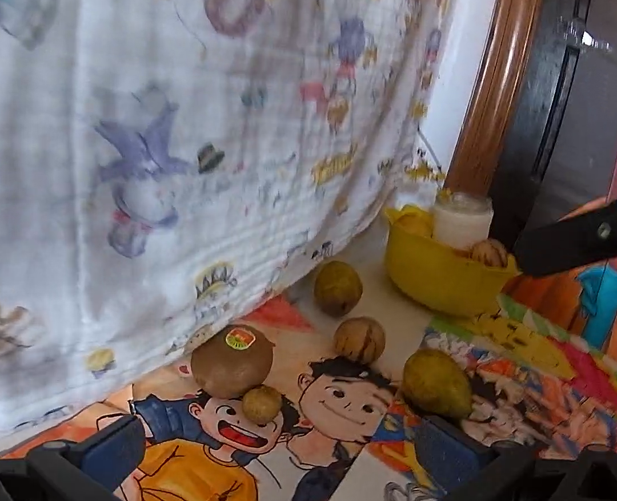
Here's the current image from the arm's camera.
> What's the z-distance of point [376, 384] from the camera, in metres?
approximately 0.367m
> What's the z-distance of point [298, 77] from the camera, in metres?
approximately 0.227m
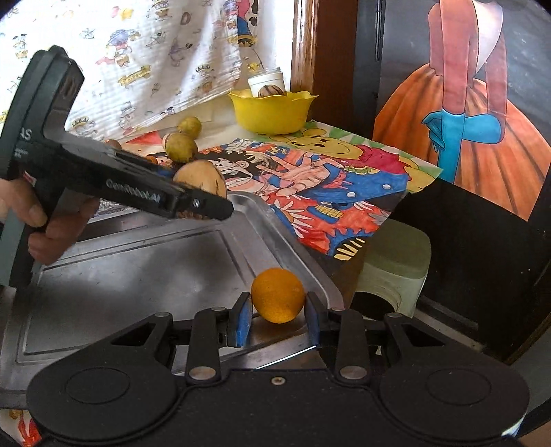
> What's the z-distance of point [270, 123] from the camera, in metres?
approximately 0.530m
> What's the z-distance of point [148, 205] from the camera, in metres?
approximately 0.138m
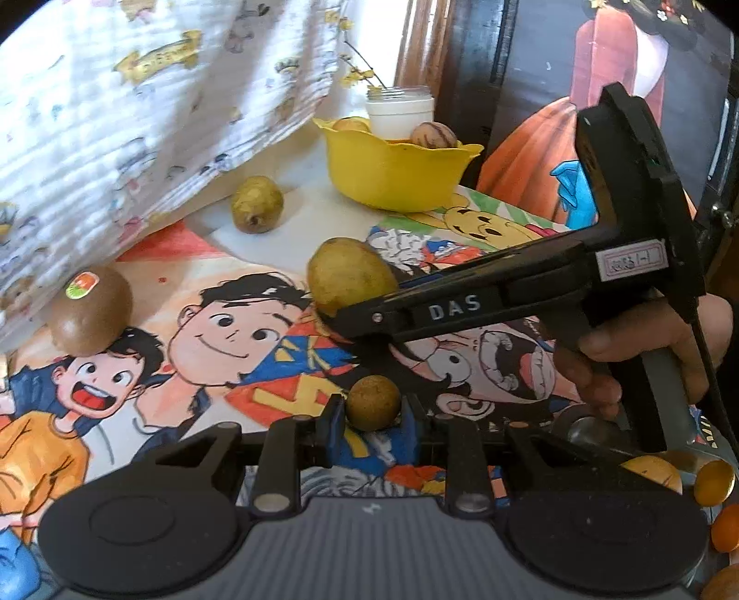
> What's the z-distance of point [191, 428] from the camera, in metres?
approximately 0.136m
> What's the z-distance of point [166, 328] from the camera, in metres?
approximately 0.198m
